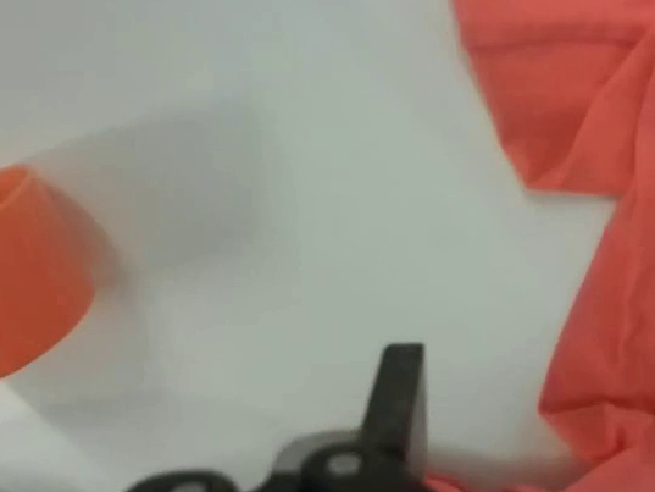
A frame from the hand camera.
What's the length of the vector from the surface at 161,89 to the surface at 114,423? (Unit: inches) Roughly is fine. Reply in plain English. My estimate is 4 in.
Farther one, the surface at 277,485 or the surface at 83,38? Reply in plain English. The surface at 83,38 is farther.
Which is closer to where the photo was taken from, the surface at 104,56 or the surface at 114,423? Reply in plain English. The surface at 104,56 is nearer the lens.
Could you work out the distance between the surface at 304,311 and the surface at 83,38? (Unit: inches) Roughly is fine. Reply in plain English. It's about 4 in.
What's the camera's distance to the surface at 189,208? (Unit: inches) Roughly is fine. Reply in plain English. It's roughly 11 in from the lens.
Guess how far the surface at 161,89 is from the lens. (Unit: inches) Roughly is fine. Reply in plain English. 11 in, roughly.
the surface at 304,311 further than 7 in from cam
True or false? True
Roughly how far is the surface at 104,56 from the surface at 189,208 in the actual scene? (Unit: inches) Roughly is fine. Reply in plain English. About 2 in.
